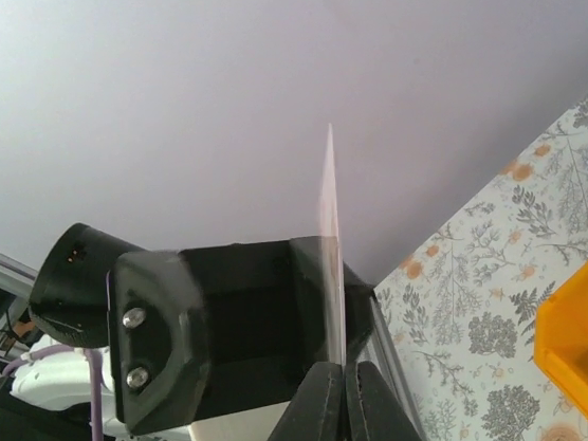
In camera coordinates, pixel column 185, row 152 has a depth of 62.8 cm.
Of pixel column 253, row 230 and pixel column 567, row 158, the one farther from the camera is pixel column 253, row 230.
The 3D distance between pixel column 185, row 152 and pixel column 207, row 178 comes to 4.6 cm.
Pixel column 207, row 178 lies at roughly 65.0 cm from the camera.
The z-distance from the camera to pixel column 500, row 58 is 58.9 cm.
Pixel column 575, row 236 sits 47.1 cm from the camera.
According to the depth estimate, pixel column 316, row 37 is 56.3 cm from the camera.
